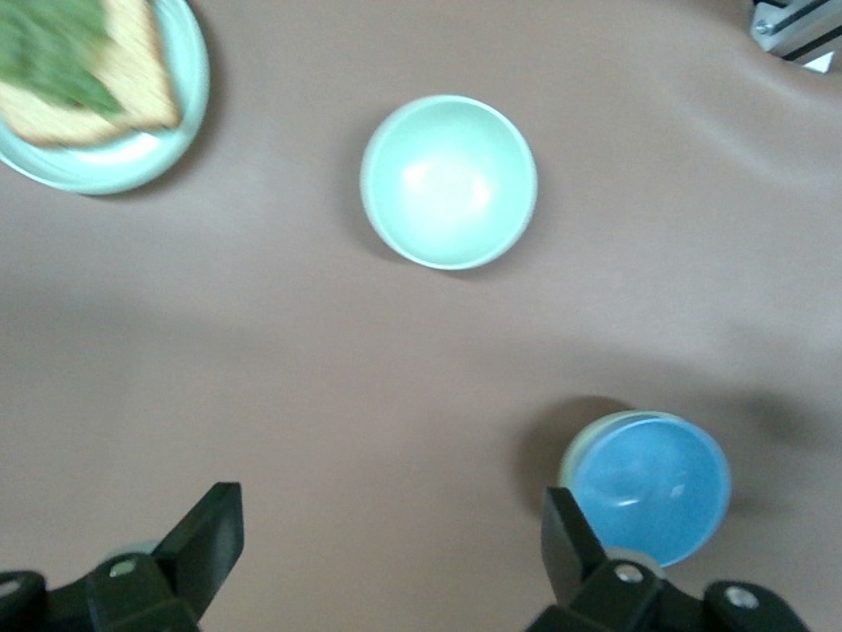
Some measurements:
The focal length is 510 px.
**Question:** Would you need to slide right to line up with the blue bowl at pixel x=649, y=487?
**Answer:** yes

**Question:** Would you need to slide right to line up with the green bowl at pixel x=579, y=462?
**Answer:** yes

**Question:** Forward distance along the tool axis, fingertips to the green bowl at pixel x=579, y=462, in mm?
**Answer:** 253 mm

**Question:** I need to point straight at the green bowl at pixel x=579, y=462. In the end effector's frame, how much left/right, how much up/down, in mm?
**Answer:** right: 138 mm / down: 78 mm

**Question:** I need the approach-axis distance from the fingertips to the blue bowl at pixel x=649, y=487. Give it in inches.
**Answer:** 11.4 in

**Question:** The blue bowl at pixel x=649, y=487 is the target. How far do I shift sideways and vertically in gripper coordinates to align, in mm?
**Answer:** right: 214 mm / down: 115 mm

